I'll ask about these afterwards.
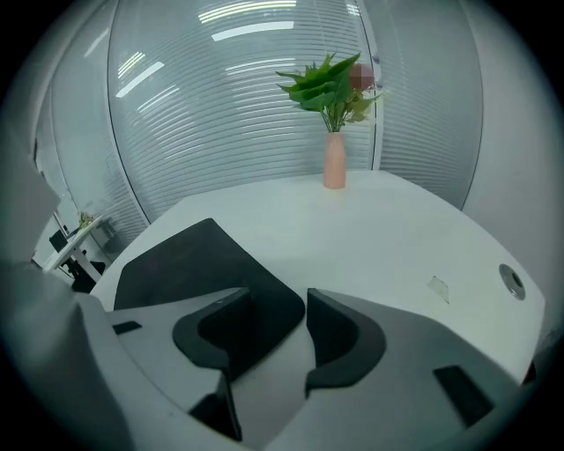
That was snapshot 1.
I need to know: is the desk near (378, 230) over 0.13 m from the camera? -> Yes.
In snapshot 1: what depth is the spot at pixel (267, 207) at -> Around 0.311 m.
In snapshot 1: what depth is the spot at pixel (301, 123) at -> Around 0.386 m.
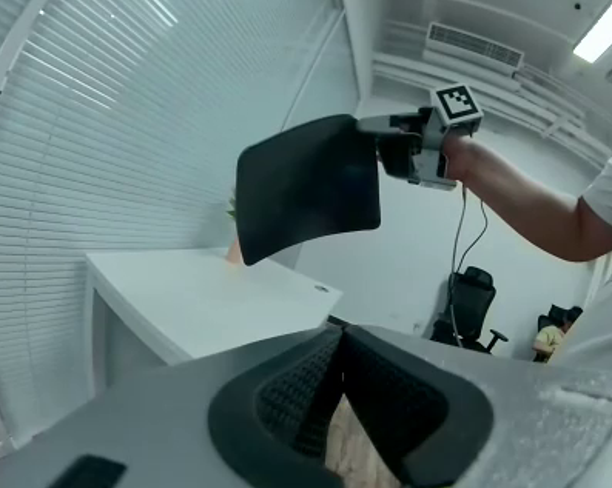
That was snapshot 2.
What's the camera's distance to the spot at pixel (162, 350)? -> Around 0.477 m.
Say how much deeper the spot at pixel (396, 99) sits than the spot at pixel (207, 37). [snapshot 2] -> Around 1.693 m.
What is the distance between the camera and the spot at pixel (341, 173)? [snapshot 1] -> Around 0.317 m.
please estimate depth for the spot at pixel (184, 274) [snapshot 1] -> Around 0.167 m.
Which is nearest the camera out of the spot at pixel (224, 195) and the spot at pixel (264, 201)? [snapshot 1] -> The spot at pixel (264, 201).
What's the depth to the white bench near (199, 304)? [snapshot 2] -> Around 0.639 m.
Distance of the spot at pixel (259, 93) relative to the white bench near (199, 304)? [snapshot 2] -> Around 0.906 m.
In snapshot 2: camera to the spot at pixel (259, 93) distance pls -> Around 0.939 m.
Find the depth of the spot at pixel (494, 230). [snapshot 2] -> Around 2.049 m.
